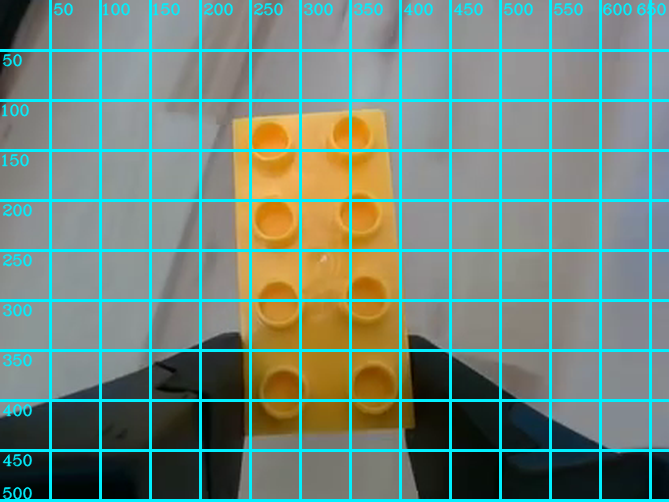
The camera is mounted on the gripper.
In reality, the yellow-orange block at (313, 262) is 3.1 centimetres wide.
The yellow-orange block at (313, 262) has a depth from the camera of 9.6 centimetres.
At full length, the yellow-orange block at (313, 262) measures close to 6.1 centimetres.
